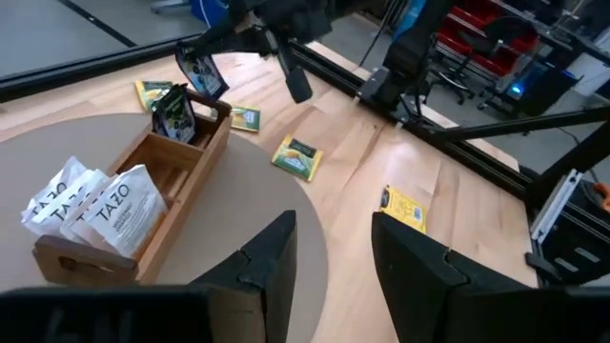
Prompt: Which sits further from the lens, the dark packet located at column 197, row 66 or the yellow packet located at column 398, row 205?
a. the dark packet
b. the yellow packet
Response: b

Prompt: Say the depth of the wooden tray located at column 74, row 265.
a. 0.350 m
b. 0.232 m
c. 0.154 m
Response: b

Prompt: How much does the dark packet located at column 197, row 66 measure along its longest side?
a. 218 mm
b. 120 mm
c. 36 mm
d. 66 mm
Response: d

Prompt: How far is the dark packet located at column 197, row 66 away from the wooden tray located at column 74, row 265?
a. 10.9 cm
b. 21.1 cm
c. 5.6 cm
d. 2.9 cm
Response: b

